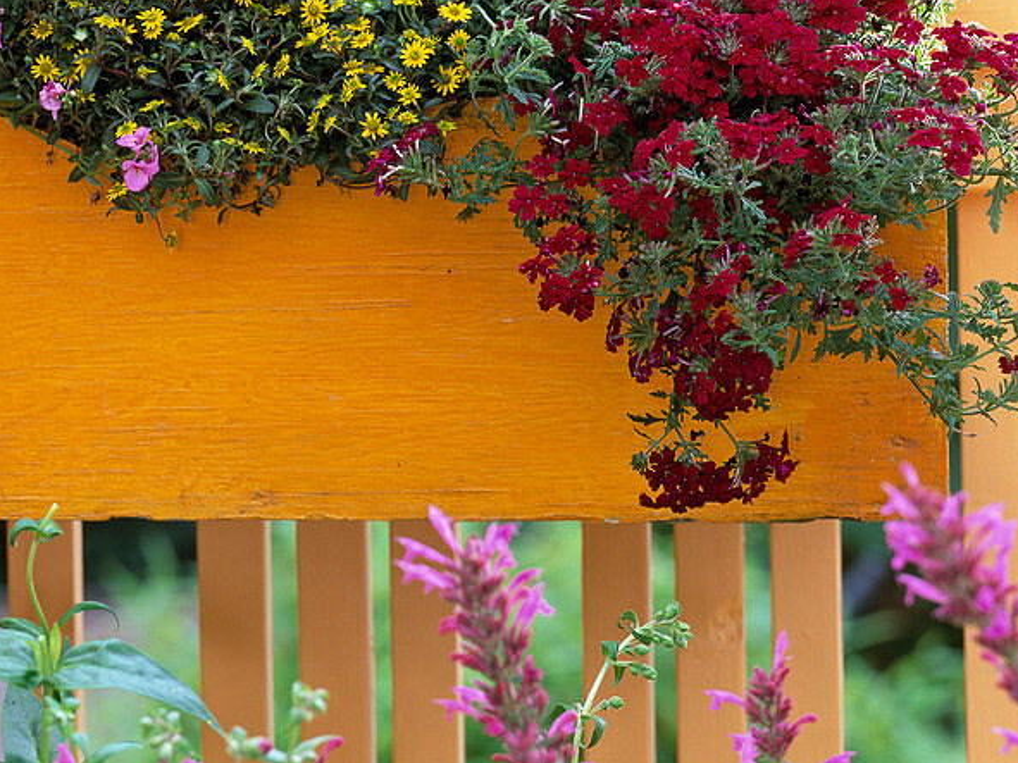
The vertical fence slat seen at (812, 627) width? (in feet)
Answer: About 0.1 feet.
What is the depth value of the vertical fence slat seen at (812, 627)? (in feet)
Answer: About 4.2 feet.
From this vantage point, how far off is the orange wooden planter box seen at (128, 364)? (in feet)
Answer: About 3.9 feet.
